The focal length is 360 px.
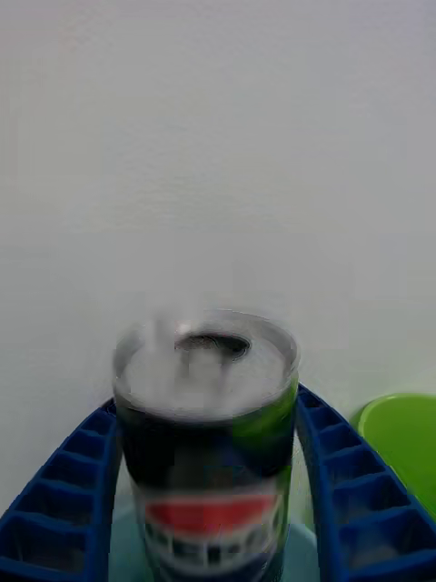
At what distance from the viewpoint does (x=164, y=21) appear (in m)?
0.175

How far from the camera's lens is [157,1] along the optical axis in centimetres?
17.2

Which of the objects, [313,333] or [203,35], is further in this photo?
[313,333]

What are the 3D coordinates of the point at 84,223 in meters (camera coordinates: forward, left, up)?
(0.187, 0.070, 0.037)

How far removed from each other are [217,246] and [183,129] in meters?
0.068

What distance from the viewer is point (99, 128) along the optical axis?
178 millimetres

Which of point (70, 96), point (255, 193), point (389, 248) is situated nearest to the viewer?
point (70, 96)

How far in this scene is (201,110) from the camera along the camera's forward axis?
0.634 ft

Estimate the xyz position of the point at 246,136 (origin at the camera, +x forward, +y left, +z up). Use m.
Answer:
(0.206, -0.017, 0.090)

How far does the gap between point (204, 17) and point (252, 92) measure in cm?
4.3

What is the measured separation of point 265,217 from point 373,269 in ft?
0.329

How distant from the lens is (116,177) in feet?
0.613

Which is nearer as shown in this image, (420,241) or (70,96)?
(70,96)

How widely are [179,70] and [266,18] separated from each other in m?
0.058

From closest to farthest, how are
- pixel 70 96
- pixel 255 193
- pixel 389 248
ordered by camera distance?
pixel 70 96 → pixel 255 193 → pixel 389 248

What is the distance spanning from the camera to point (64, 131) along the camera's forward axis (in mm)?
173

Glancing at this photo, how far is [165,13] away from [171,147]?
62 mm

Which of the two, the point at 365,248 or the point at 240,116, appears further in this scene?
the point at 365,248

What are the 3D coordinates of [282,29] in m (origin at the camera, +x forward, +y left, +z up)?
(0.196, -0.036, 0.146)

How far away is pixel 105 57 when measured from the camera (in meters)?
0.171

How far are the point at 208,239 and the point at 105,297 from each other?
0.069m

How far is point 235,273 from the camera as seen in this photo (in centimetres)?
22.7

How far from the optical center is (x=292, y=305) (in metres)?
0.249
